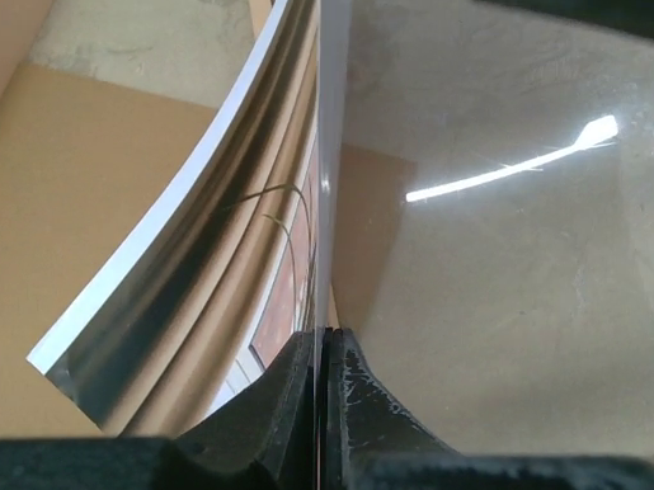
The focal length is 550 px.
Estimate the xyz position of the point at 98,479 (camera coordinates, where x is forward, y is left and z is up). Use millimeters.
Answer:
(33, 13, -14)

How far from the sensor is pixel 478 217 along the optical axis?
0.32 meters

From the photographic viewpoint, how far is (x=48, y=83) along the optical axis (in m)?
0.40

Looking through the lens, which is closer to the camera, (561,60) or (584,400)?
(584,400)

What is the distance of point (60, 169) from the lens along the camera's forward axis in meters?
0.38

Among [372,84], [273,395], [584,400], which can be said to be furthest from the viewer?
[372,84]

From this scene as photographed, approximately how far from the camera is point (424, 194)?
0.33 m

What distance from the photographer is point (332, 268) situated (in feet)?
1.08

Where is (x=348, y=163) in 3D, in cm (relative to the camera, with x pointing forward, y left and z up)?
(34.3, -1.4, 5.1)

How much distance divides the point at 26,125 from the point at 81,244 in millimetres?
105

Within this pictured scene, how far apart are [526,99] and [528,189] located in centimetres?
5.9

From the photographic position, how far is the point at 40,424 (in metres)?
0.34

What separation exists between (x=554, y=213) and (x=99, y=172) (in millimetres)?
294

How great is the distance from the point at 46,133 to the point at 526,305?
0.34 m

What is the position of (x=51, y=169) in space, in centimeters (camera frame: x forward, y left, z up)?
(38.3, 18.8, 5.2)

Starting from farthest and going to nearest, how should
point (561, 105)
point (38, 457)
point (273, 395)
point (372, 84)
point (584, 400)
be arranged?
point (372, 84) → point (561, 105) → point (584, 400) → point (273, 395) → point (38, 457)

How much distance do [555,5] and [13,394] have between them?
370 millimetres

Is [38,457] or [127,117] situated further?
[127,117]

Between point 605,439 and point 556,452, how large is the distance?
26 millimetres

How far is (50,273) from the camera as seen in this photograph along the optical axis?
36.3 centimetres

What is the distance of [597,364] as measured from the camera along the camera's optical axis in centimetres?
28.8

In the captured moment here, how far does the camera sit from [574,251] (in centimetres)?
30.5

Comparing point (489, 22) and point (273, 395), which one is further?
point (489, 22)
